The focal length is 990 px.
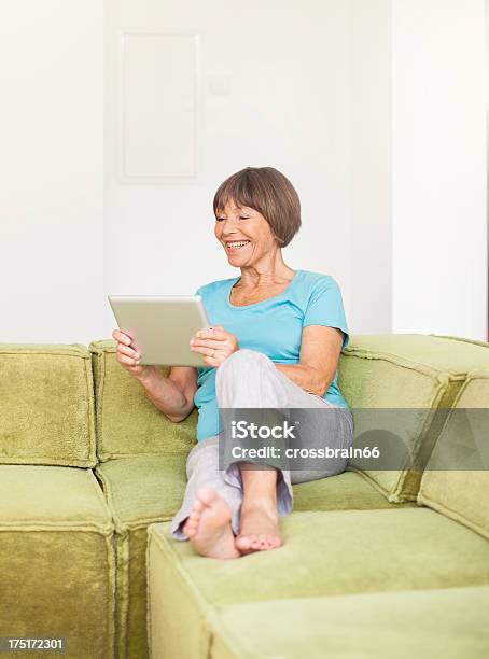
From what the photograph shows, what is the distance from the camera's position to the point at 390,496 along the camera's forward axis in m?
2.00

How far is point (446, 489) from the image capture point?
186cm

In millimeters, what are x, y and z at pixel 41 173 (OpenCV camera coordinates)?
(-852, -653, 4145)

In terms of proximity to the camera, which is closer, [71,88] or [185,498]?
[185,498]

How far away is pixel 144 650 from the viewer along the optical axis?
1.87m

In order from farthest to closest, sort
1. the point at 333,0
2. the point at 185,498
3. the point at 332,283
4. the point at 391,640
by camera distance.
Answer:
the point at 333,0 > the point at 332,283 > the point at 185,498 > the point at 391,640

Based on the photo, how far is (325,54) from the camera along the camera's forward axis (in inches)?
194

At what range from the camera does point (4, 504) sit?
1896 mm

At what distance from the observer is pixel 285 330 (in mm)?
2279

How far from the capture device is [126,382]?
244cm

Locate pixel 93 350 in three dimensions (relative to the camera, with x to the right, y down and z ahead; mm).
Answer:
(-380, 53, 2480)

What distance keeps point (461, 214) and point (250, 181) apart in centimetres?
203

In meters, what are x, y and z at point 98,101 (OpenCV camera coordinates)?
(-0.62, -0.96, 4.18)

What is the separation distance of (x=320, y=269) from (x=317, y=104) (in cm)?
82

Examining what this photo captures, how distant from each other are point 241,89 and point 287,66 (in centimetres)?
26

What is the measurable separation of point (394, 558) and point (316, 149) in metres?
3.63

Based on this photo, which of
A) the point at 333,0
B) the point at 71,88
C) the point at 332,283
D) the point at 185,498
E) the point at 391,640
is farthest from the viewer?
the point at 333,0

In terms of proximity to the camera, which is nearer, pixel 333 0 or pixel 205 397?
pixel 205 397

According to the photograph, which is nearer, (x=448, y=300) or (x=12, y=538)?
(x=12, y=538)

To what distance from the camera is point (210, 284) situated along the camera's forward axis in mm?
2514

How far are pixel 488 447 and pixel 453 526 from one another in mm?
154

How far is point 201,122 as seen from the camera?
484cm

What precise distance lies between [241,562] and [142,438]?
926 millimetres
